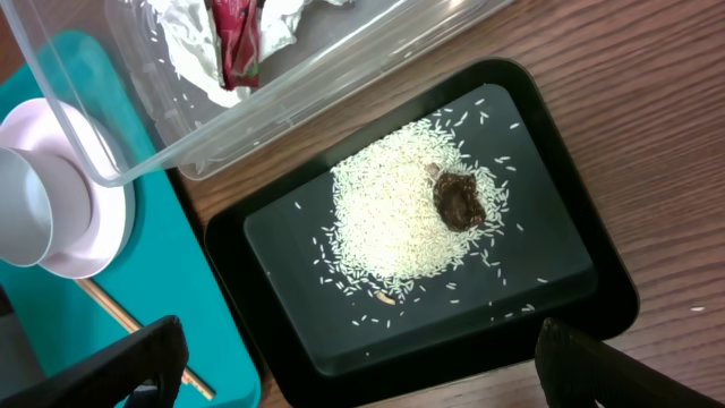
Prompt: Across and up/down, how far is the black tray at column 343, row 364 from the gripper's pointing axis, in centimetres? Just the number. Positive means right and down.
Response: (-1.5, 19.9)

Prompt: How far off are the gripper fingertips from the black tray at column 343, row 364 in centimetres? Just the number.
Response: 26.1

